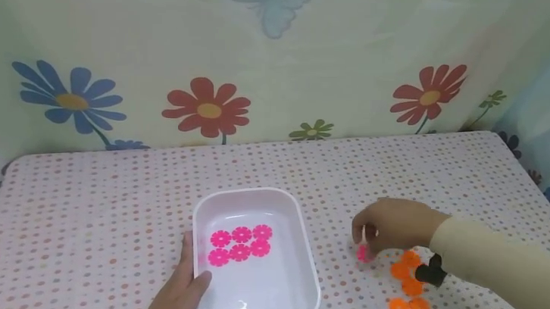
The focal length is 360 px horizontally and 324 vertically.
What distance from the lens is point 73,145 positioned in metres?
0.71

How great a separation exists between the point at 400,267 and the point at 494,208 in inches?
9.98

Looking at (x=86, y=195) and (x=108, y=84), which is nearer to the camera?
(x=108, y=84)

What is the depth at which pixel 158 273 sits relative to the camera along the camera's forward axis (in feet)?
1.85

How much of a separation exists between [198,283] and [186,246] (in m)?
0.07

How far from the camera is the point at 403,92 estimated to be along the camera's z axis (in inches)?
26.86

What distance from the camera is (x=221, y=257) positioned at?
1.882 ft

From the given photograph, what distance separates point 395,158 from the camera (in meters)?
0.74

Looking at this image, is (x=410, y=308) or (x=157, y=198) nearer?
(x=410, y=308)

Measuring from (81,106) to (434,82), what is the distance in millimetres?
616

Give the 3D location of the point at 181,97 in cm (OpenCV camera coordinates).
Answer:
(-15.5, -10.4, 63.7)

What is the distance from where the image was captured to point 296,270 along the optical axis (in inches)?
22.05

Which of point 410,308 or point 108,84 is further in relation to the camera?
point 108,84

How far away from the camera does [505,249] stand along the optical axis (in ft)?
1.12

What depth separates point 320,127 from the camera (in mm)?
746

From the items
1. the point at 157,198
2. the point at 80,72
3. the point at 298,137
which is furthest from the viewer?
the point at 298,137

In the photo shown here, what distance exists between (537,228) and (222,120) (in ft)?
2.10

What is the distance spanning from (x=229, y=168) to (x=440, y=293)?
447mm

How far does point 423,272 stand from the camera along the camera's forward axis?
443 mm

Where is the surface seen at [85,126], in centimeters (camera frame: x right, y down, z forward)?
(-32.4, -5.2, 67.0)

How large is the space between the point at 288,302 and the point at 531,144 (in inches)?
27.22

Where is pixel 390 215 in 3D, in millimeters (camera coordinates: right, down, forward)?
(157, 92, 472)

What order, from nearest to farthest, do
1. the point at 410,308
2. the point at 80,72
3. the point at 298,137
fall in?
the point at 410,308 → the point at 80,72 → the point at 298,137
